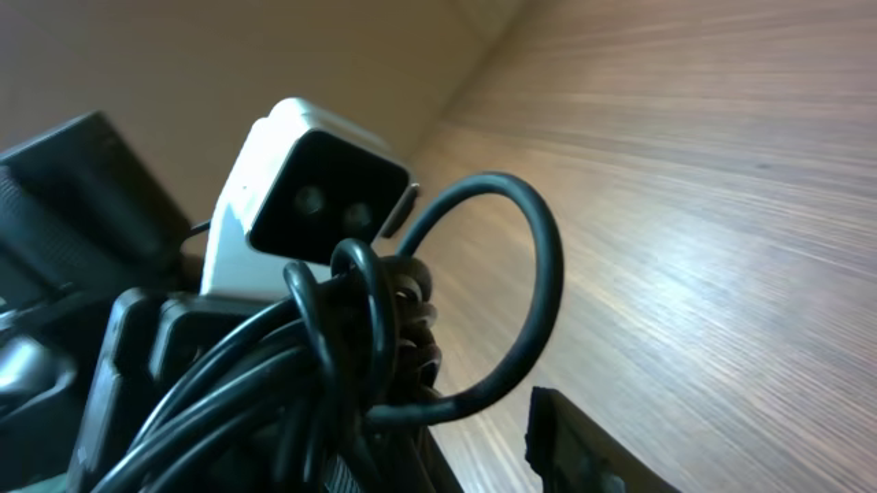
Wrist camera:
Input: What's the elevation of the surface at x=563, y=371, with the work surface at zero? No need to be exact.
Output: approximately 0 cm
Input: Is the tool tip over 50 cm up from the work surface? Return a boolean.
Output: false
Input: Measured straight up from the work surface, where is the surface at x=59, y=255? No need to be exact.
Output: approximately 32 cm
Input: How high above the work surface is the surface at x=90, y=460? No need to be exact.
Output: approximately 28 cm
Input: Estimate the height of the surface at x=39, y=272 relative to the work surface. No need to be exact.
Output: approximately 32 cm
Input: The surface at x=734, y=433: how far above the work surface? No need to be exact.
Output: approximately 0 cm
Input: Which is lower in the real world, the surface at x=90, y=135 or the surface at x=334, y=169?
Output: the surface at x=334, y=169
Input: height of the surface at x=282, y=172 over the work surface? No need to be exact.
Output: approximately 28 cm
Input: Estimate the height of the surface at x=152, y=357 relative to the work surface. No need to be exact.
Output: approximately 28 cm
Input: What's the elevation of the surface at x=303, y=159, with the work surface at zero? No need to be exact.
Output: approximately 28 cm
